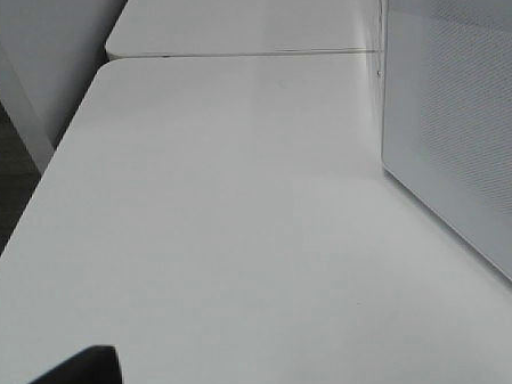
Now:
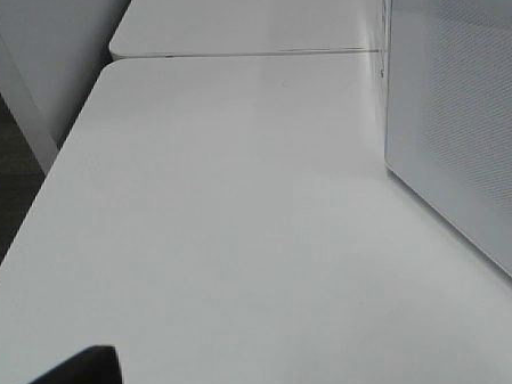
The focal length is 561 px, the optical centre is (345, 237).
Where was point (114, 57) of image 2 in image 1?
[111, 57]
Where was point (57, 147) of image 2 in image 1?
[53, 146]
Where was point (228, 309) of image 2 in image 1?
[224, 310]
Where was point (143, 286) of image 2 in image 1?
[139, 287]
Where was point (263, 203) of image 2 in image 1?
[260, 203]
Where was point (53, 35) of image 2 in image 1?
[49, 35]
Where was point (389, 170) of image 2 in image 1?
[386, 170]
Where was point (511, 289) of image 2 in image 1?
[508, 290]
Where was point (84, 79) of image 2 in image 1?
[81, 78]
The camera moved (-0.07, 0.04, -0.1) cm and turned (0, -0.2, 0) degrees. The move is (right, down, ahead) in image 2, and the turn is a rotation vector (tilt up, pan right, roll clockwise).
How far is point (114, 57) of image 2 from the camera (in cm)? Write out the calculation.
Same point in image 1: (111, 57)
Lens distortion: small
Corrected for the turn = (111, 57) rotated by (0, 0.2, 0) degrees = (113, 57)
Parallax in x = 113 - 114 = -1 px, too small to triangulate
Estimated depth ≈ 64.2 cm
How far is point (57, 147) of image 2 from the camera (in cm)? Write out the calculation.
Same point in image 1: (53, 146)
Lens distortion: small
Corrected for the turn = (53, 146) rotated by (0, 0.2, 0) degrees = (55, 146)
Parallax in x = 55 - 57 = -2 px, too small to triangulate
Estimated depth ≈ 58.3 cm
